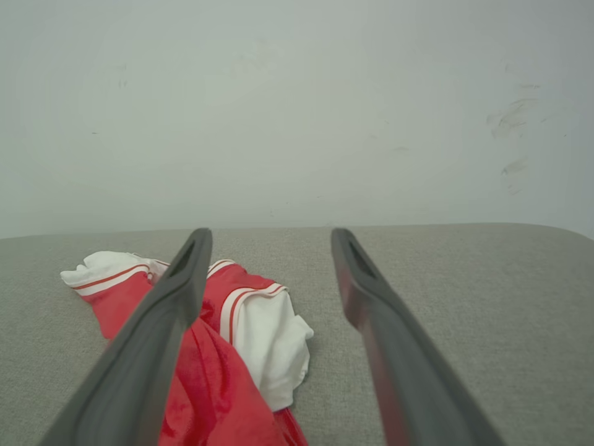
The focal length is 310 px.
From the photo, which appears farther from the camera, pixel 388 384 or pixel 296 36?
pixel 296 36

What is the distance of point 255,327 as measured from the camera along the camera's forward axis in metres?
0.23

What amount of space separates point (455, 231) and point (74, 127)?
0.79 meters

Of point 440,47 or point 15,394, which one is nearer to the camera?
point 15,394

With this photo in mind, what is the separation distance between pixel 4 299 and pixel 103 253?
0.475 feet

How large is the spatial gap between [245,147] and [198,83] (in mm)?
154

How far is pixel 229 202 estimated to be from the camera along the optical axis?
0.69m

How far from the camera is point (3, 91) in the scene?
61.4cm

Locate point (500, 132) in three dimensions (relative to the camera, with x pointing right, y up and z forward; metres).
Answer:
(0.380, 0.170, 0.586)

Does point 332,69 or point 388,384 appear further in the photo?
point 332,69

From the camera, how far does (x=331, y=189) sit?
65.7 cm

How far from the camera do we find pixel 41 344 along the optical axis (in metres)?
0.27

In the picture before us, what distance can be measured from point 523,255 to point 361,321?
1.276 ft

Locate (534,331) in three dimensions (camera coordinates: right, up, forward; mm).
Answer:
(205, -93, 271)

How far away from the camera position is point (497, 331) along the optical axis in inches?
10.71

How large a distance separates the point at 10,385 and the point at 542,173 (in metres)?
0.86

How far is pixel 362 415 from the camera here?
0.21m

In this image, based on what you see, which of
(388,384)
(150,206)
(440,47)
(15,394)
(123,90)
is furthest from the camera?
(150,206)

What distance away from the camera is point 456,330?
275mm

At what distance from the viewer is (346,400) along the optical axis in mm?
221

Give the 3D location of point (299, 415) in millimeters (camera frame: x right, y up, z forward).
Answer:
(2, -136, 213)

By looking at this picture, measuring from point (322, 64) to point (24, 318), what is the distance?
1.933 ft

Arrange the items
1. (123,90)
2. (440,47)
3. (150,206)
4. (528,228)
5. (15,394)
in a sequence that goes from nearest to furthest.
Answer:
(15,394) → (528,228) → (440,47) → (123,90) → (150,206)
